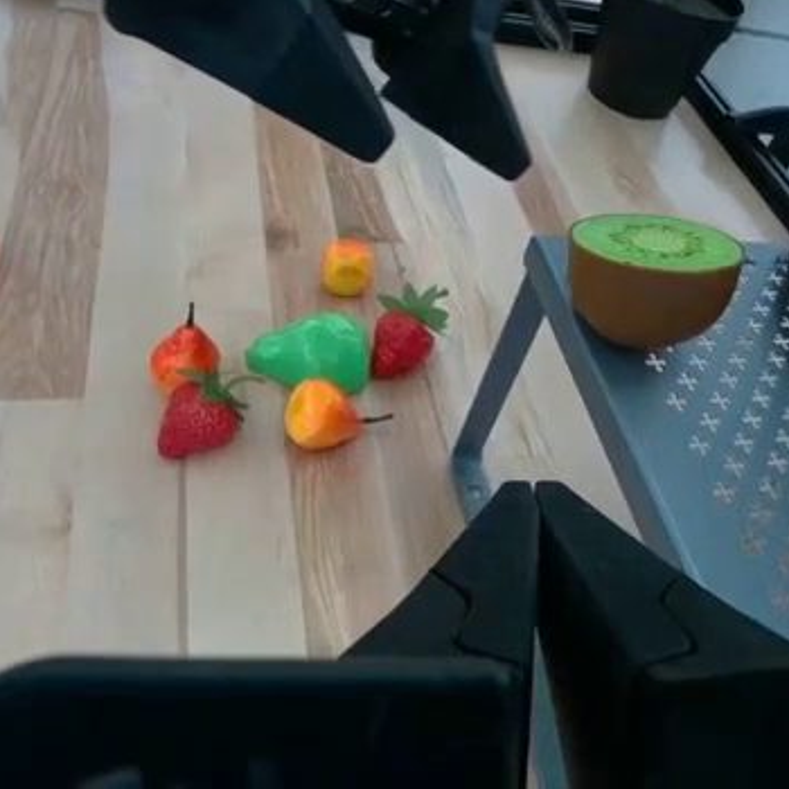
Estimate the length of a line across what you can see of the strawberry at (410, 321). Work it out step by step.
Physical size ≈ 4.4 cm
Endpoints: (405, 374), (414, 288)
Apparent size = √((414 − 405)² + (374 − 288)²) = 86 px
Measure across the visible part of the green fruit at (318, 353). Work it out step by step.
Physical size ≈ 6.0 cm
Endpoints: (246, 353), (368, 353)
Apparent size = 368 − 246 = 122 px
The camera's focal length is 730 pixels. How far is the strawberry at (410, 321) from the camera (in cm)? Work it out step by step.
Distance from the camera = focal length × physical size ÷ apparent size = 730 × 4.4 ÷ 86 = 37.3 cm
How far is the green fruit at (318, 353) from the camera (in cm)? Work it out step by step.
Distance from the camera = focal length × physical size ÷ apparent size = 730 × 6.0 ÷ 122 = 35.9 cm
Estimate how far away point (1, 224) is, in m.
0.387
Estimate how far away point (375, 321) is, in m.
0.407
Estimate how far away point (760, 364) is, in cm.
24.4
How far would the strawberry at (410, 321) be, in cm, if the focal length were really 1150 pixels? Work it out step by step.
Distance from the camera = focal length × physical size ÷ apparent size = 1150 × 4.4 ÷ 86 = 58.8 cm
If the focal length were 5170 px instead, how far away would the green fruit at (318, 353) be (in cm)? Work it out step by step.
Distance from the camera = focal length × physical size ÷ apparent size = 5170 × 6.0 ÷ 122 = 254.3 cm
